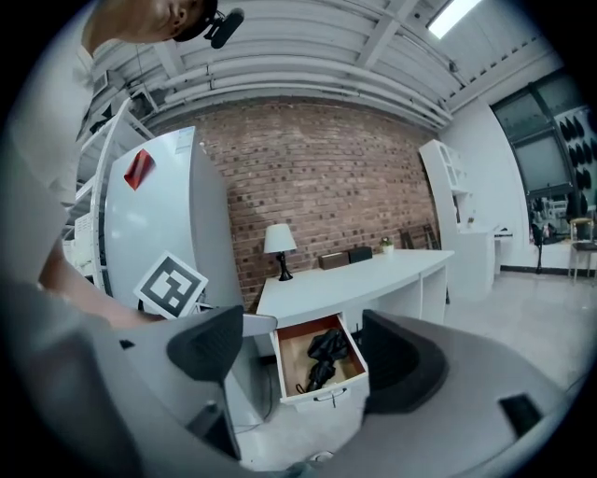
Depth to the spot at <387, 221>, please. I need it in cm. Answer in JSON. Answer: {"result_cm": 123.1}
How far from the camera would you say the umbrella near <321, 355> is? I need it in cm. Answer in JSON. Answer: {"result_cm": 42.7}
Is the spot at <361, 133> less than 200 cm out from the lens? Answer in JSON. Answer: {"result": true}
Seen from the camera, which is farther off, the spot at <311, 234> or the spot at <289, 243>? Answer in JSON. Answer: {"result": "spot at <311, 234>"}
The spot at <360, 169> or the spot at <339, 268>, farther from camera? Answer in JSON. Answer: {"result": "spot at <360, 169>"}
how far away is the umbrella near <321, 355> from the spot at <360, 169>
I need it in cm. Answer in JSON. Answer: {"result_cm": 141.4}
Need depth of the spot at <286, 191> from the camera. I need it in cm. Answer in JSON. Answer: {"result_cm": 106.2}
Can you estimate how far the spot at <387, 221> is from the spot at <289, 243>? I need it in cm. Answer in JSON. Answer: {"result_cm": 99.4}
